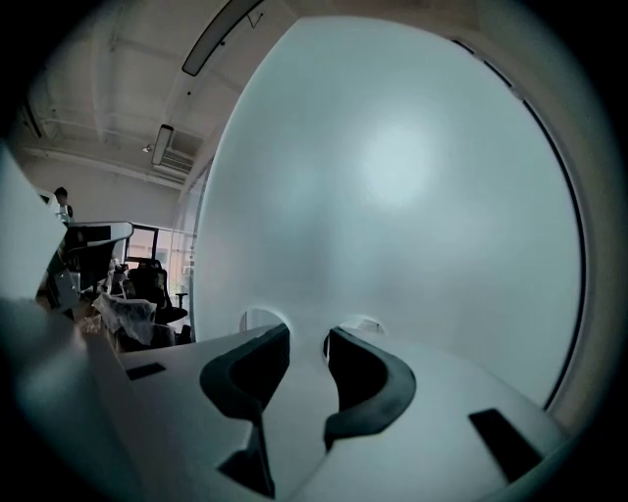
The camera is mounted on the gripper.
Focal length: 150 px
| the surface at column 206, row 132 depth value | 218 cm |
